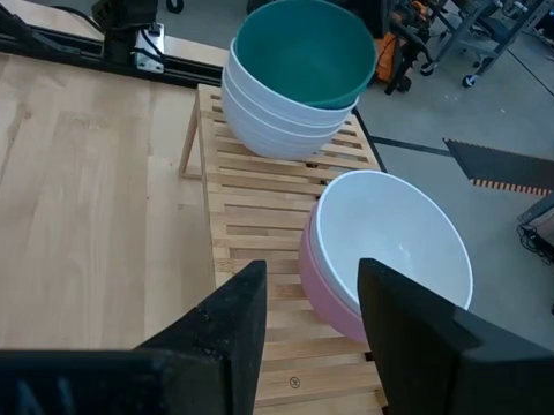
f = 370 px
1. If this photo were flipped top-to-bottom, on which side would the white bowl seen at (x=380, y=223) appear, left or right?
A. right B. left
A
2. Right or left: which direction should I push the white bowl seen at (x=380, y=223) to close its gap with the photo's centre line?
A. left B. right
A
